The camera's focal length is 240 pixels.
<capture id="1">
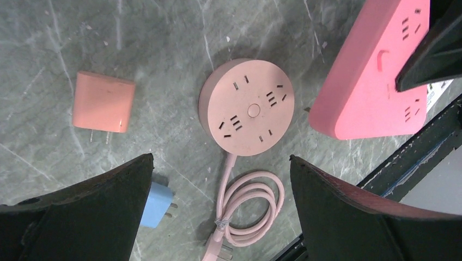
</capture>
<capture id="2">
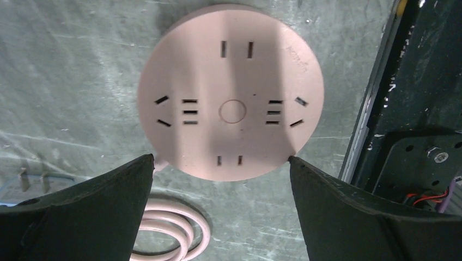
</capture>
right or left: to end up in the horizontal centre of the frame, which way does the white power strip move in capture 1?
Left.
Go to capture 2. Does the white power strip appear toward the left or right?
Left.
